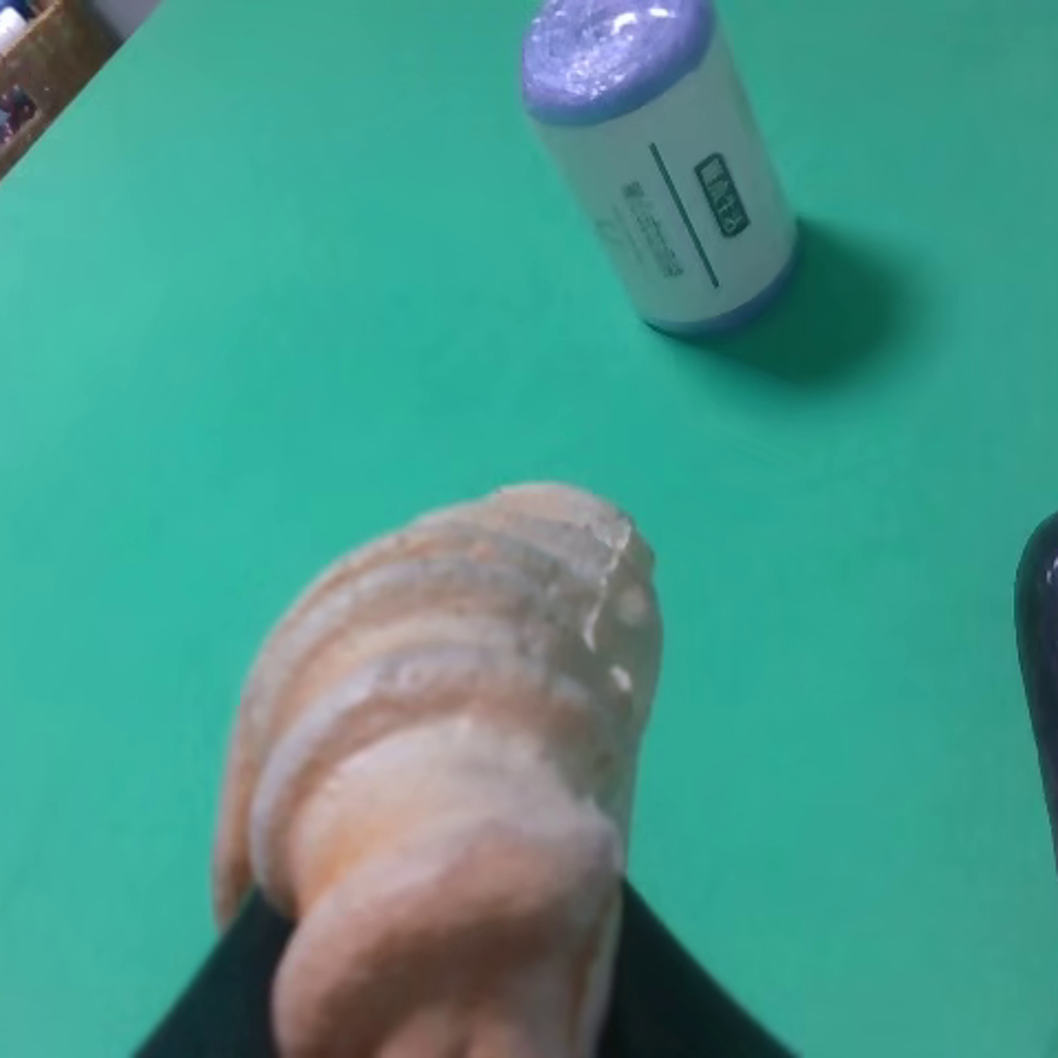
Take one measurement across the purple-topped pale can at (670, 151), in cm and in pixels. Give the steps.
True span ≈ 6.1 cm
Edge pixels: (571, 189), (752, 121)
Apparent span = √((752 − 571)² + (189 − 121)²) = 193 px
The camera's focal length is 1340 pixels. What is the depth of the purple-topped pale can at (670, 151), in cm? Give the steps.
Depth = focal length × true span / apparent span = 1340 × 6.1 / 193 = 42.4 cm
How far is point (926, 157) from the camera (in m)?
0.503
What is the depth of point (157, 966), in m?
0.461
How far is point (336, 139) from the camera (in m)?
0.664
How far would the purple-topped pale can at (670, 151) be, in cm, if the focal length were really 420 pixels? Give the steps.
Depth = focal length × true span / apparent span = 420 × 6.1 / 193 = 13.3 cm
